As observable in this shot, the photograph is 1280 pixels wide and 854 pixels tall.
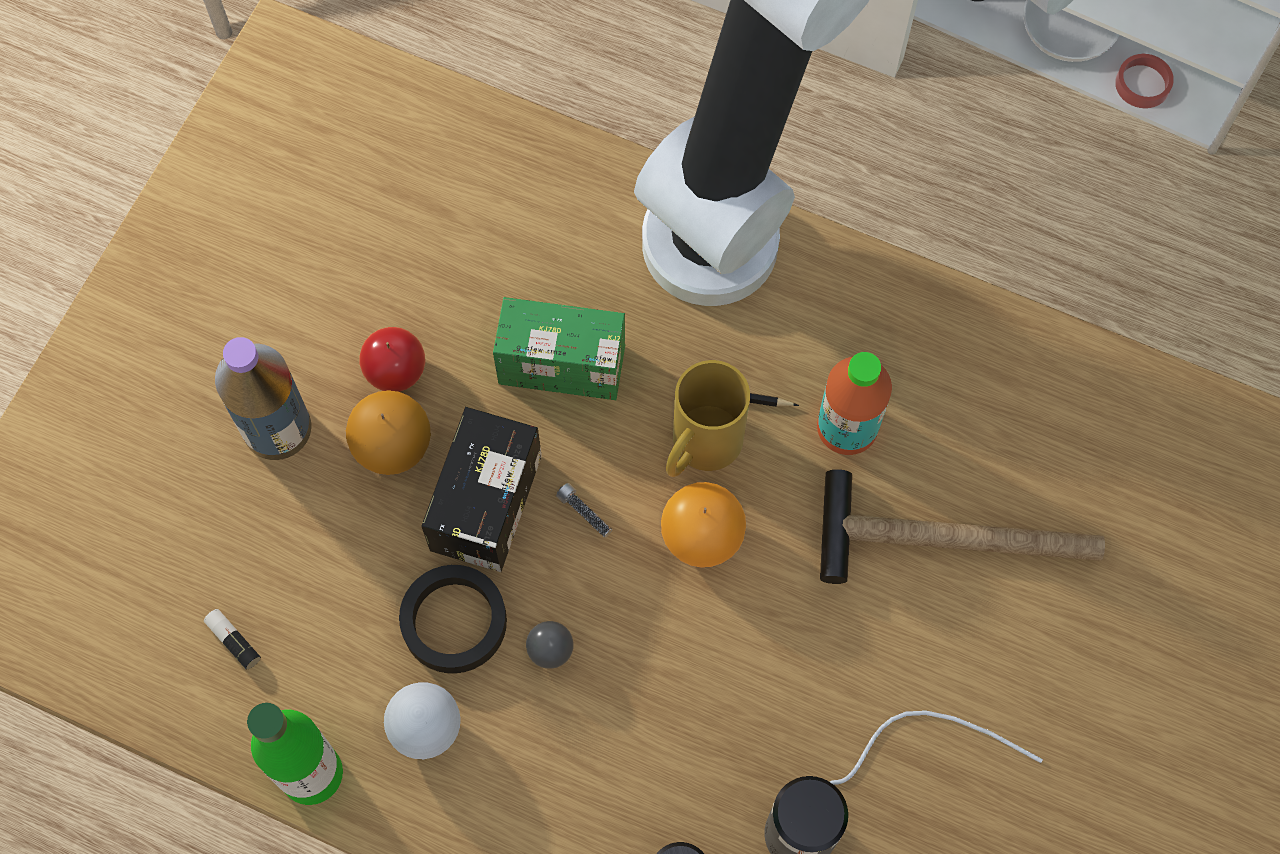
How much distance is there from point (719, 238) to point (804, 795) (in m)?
0.538

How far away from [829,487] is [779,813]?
35.7 centimetres

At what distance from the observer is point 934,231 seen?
9.855 ft

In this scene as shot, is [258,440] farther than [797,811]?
Yes

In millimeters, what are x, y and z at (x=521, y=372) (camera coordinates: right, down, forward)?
(-119, -55, 1842)

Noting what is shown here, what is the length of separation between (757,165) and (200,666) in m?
0.718

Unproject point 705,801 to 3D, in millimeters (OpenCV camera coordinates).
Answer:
(62, 352, 1728)

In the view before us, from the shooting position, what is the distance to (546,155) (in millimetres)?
1979

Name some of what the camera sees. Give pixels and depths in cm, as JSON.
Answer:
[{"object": "hammer", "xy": [931, 534], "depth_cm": 179.8}]

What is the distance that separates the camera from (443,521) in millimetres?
1743

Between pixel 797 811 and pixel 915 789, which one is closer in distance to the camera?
pixel 797 811

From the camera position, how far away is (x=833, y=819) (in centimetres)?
160.1

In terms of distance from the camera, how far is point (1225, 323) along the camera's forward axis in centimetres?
294.5

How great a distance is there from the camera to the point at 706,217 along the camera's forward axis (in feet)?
5.853

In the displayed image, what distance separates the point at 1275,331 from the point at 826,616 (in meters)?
1.457

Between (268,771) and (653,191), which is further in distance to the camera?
(653,191)

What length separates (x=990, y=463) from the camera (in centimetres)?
185.2

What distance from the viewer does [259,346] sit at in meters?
1.735
